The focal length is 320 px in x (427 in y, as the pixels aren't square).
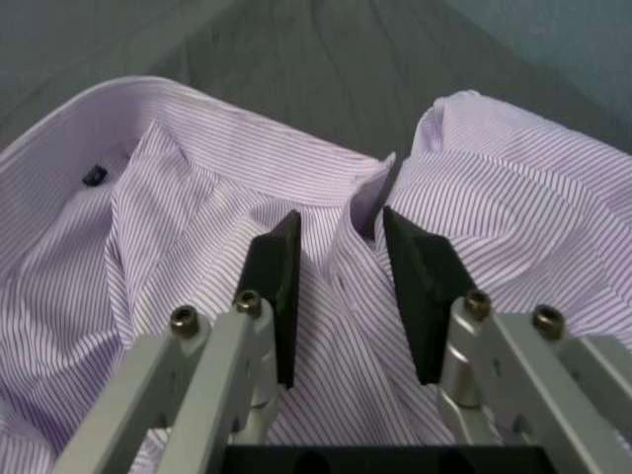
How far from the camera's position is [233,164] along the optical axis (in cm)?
20.2

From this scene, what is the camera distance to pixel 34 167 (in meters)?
0.169

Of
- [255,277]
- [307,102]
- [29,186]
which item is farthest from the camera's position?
[307,102]

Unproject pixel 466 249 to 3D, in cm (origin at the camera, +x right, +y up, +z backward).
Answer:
(7.0, -0.3, -14.5)

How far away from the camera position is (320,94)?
30.6 cm

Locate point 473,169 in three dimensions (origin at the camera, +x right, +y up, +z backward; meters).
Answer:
(0.083, 0.027, -0.164)

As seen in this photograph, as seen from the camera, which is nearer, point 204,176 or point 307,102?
point 204,176

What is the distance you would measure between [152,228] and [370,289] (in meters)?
0.115

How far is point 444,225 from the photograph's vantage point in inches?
6.07

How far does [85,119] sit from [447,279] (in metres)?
0.203

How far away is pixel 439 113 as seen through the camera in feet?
0.679

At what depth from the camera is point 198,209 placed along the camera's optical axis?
184 millimetres

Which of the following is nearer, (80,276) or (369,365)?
(369,365)

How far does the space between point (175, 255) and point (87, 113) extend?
8.9 cm

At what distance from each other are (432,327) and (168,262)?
4.95 inches

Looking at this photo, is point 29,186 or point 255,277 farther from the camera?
point 29,186

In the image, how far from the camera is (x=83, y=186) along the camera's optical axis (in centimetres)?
19.2

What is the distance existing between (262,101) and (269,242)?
207 mm

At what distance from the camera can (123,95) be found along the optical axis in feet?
0.636

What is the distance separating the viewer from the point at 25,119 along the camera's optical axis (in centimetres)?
27.1

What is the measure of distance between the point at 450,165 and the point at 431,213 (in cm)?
2.8

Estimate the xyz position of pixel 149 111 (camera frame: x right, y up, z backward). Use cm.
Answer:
(-10.2, 6.0, -20.1)

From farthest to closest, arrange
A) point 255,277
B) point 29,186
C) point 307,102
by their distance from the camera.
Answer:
point 307,102
point 29,186
point 255,277
